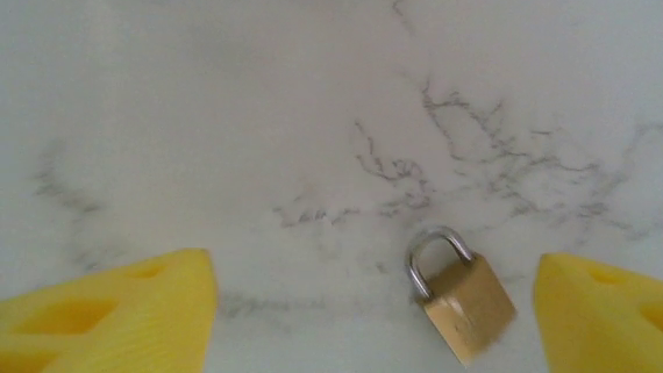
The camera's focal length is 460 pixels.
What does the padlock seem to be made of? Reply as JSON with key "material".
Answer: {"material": "metal"}
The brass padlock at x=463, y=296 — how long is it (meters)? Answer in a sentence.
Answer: From one end to the other, the brass padlock at x=463, y=296 is roughly 0.04 metres.
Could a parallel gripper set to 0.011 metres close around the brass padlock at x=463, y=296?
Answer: No
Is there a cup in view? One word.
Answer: No
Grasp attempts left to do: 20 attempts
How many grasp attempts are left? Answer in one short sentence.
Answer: There are 20 attempts left.
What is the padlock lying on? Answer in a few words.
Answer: a white surface with grey veins
